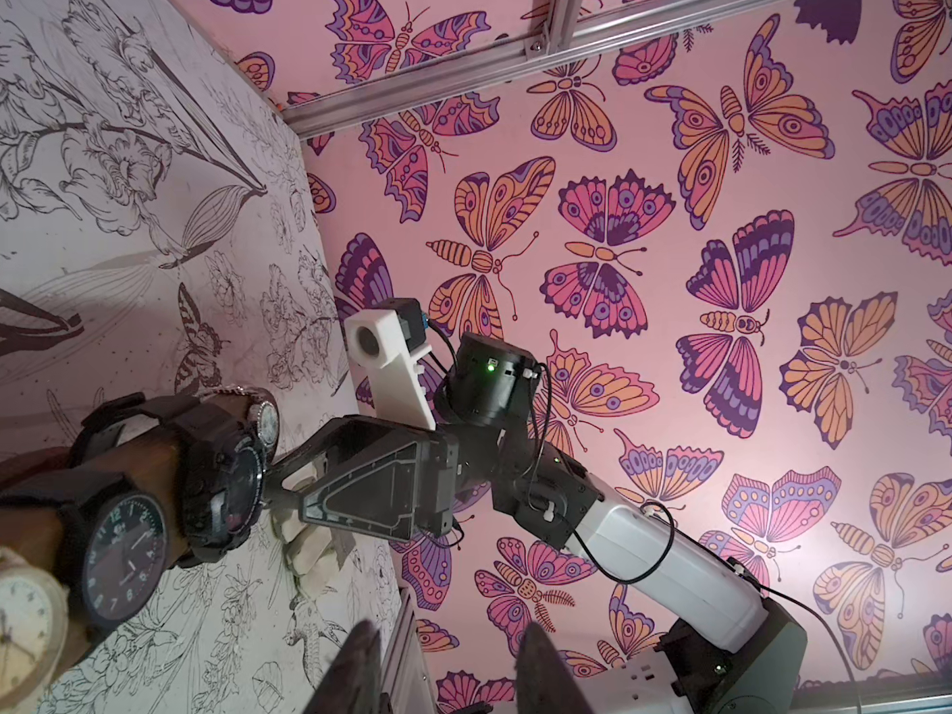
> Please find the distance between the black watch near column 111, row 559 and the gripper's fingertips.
11.5 cm
